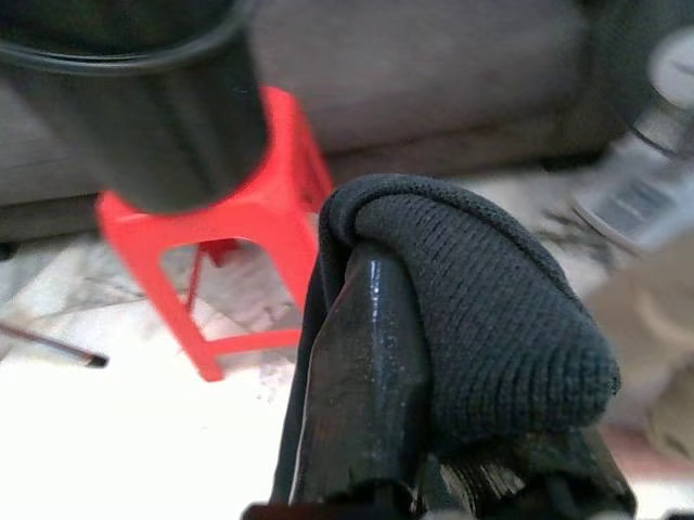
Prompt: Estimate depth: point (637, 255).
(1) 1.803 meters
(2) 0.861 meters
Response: (2)

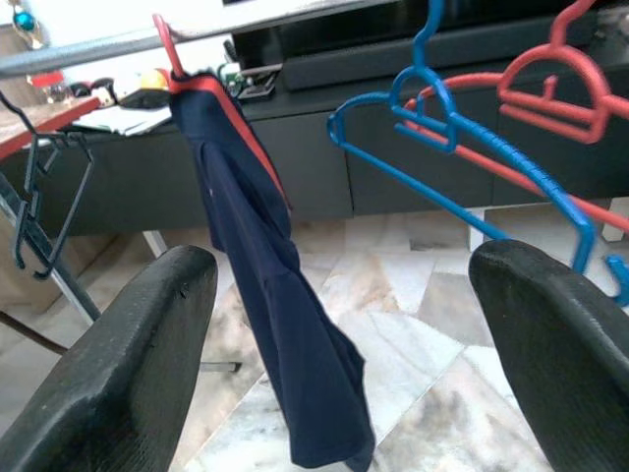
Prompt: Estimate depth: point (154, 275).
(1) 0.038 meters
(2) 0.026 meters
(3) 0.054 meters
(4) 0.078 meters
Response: (4)

